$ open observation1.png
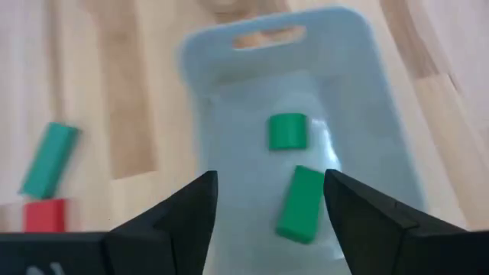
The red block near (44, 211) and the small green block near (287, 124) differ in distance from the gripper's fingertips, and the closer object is the small green block.
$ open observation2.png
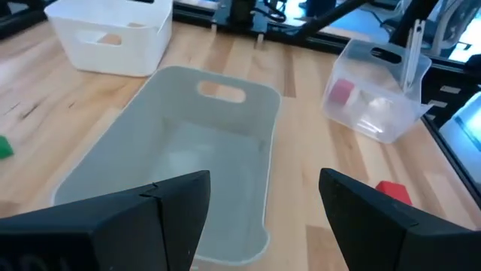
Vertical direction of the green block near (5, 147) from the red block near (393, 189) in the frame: up
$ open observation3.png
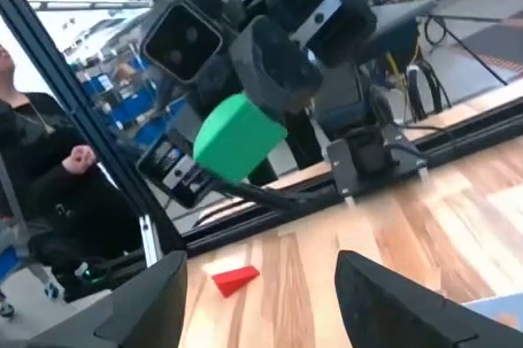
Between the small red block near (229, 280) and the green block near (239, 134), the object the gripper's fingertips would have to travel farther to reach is the small red block.
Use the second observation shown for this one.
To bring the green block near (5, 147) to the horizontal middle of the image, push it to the right.
